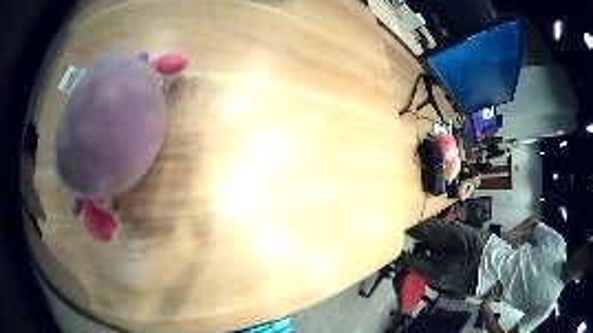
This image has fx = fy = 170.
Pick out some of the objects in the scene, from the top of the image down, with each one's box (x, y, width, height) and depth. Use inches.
- red and white plush toy: [434, 132, 27, 51], 21.8 in
- black bag: [417, 139, 28, 57], 19.5 in
- red chair: [359, 267, 69, 48], 36.7 in

